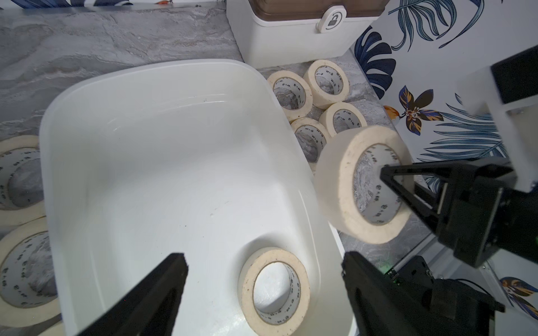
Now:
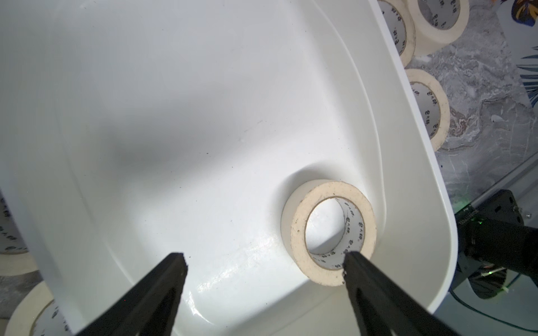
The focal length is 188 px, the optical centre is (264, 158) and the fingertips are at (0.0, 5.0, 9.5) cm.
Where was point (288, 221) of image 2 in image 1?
[241, 282]
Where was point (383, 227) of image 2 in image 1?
[319, 287]
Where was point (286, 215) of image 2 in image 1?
[241, 278]
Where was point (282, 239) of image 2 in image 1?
[238, 300]
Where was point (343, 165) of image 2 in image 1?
[288, 235]
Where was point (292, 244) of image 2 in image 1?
[243, 301]
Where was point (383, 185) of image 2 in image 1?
[315, 252]
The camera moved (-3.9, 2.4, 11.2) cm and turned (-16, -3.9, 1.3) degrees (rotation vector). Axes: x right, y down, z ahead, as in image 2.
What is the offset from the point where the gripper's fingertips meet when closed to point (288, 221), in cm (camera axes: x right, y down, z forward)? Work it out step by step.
In image 1: (241, 282)
Lens distortion: small
With the camera's turn undone = (241, 282) rotated by (16, 3.9, -1.3) degrees = (258, 217)
Shift in x = 258 - 288 = -30 px
Pixels from centre = 258 - 264 = -6 px
Depth = (focal length * move right - pixels from centre * move ahead) / shift = (188 * (-3.9) - (-6) * 11.2) / (-30) = (-733.2 - (-67.2)) / (-30) = -666 / (-30) = 22.2 cm
Right of the camera ≈ 2.8 cm
Down from the camera ≈ 7.0 cm
Offset = (right, down, depth) - fingertips = (2.8, 7.0, 22.2) - (0.0, 5.0, 9.5) = (2.8, 2.0, 12.7) cm
Between the fingers? no
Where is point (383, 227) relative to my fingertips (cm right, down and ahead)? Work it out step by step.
In image 1: (319, 287)
Lens distortion: small
With the camera's turn undone = (319, 287) rotated by (16, 3.9, -1.3) degrees = (327, 221)
Shift in x = 327 - 383 = -56 px
Pixels from centre = 327 - 264 = 63 px
Depth = (focal length * move right - pixels from centre * move ahead) / shift = (188 * (-3.9) - 63 * 11.2) / (-56) = (-733.2 - 705.6) / (-56) = -1438.8 / (-56) = 25.7 cm
Right of the camera ≈ 16.3 cm
Down from the camera ≈ 8.9 cm
Offset = (right, down, depth) - fingertips = (16.3, 8.9, 25.7) - (0.0, 5.0, 9.5) = (16.3, 3.9, 16.2) cm
Between the fingers? no
